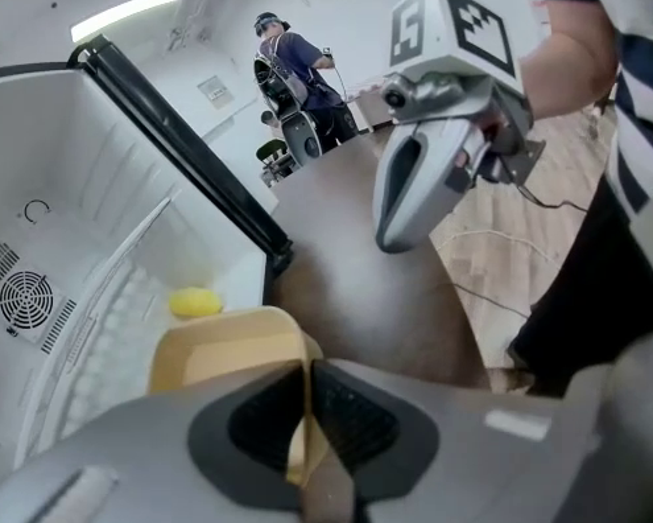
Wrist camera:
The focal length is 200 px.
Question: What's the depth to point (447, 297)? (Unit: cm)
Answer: I'd say 20 cm.

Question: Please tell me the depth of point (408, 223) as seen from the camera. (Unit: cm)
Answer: Its depth is about 13 cm.

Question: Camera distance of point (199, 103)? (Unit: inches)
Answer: About 91 in.

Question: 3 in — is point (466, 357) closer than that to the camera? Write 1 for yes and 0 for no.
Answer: 0

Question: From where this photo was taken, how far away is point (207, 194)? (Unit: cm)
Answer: Maybe 26 cm.

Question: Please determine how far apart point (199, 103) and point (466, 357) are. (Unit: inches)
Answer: The distance is about 158 in.

